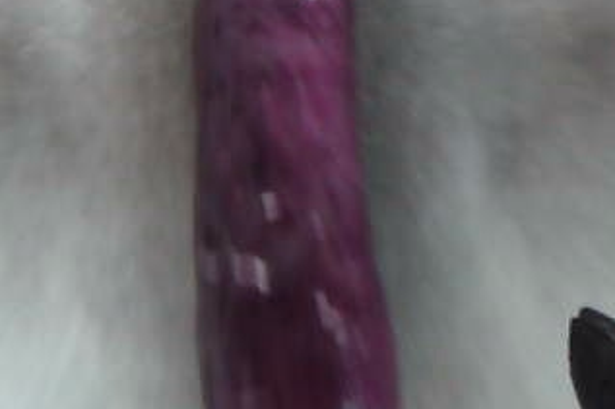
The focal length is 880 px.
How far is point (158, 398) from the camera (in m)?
0.211
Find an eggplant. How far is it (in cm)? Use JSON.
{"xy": [282, 202], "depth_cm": 17.4}
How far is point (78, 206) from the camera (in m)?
0.215
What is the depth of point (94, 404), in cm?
21.1
